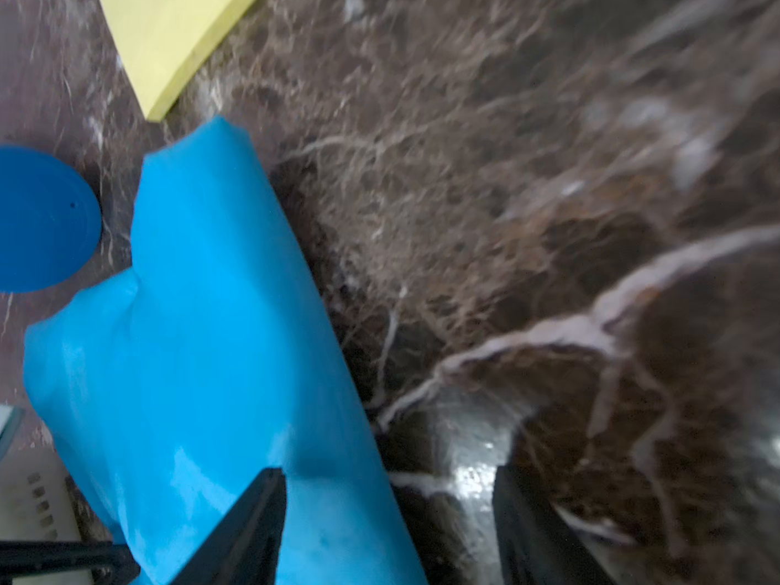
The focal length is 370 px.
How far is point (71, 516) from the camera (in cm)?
27.8
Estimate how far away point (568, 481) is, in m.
0.093
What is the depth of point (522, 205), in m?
0.090
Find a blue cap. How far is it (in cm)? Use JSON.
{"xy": [3, 213], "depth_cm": 17.5}
